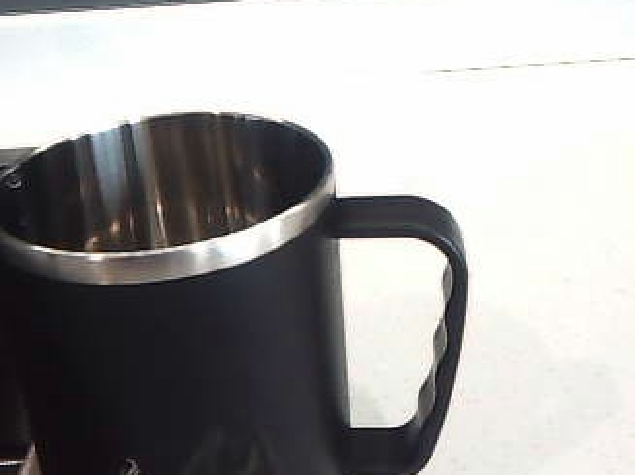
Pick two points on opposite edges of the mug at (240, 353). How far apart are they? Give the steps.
True size ≈ 10.8 cm
Endpoints: (16, 353), (461, 353)
Apparent size = 461 − 16 = 445 px
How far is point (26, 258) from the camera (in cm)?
18.8
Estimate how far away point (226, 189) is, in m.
0.255
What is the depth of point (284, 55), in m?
0.616
